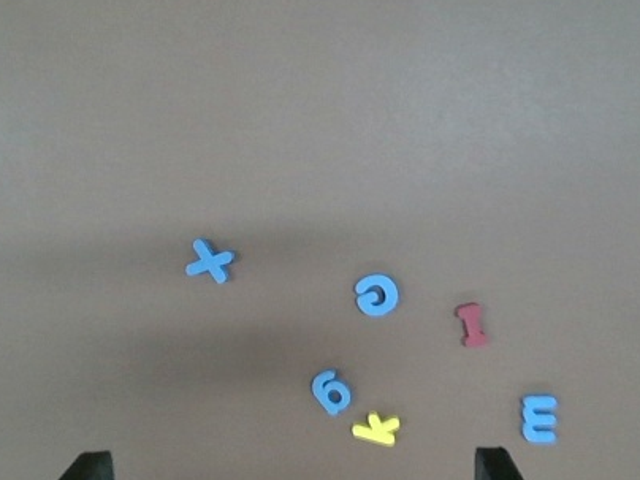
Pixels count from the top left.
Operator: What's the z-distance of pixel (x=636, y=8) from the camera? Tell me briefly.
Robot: The camera sees pixel (x=636, y=8) at a depth of 428 mm.
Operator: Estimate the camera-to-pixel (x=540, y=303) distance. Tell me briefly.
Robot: Looking through the camera, pixel (x=540, y=303) is about 461 mm away.
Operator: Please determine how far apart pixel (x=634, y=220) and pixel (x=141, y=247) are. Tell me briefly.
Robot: The direct distance between pixel (x=634, y=220) and pixel (x=141, y=247) works out to 375 mm.
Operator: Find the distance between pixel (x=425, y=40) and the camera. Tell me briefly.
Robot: The range from the camera to pixel (x=425, y=40) is 444 mm.
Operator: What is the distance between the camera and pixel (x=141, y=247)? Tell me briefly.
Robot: Looking through the camera, pixel (x=141, y=247) is about 483 mm away.
